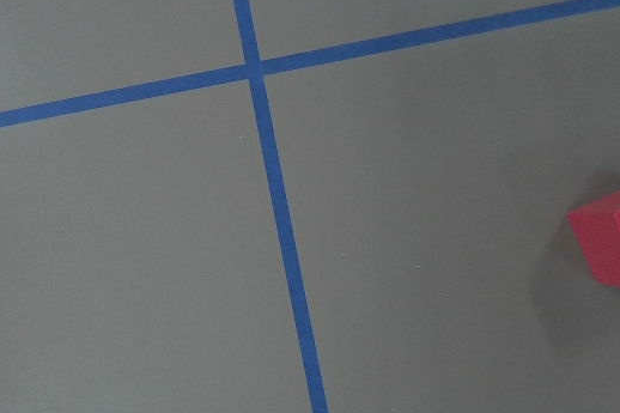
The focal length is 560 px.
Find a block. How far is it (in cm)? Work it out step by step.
Position in the image: (605, 237)
Edges: (599, 199), (599, 281)
Apparent size = 281 − 199 = 82 px
Real size ≈ 5.2 cm
Depth = focal length × real size / apparent size = 560 × 5.2 / 82 = 35.5 cm
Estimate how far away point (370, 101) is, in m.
0.362
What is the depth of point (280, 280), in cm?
36.2
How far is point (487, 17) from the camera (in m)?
0.361
